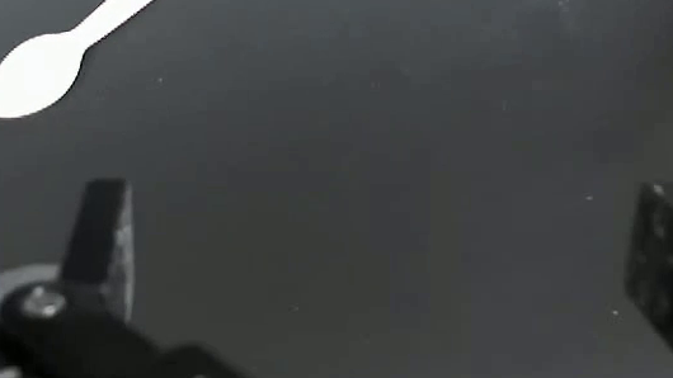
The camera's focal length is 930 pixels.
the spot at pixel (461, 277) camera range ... 0.51 meters
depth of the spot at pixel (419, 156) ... 0.48 meters
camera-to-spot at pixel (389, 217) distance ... 0.50 meters
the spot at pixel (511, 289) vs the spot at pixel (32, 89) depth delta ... 0.07 meters
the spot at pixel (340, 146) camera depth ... 0.48 meters
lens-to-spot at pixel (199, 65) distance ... 0.45 meters
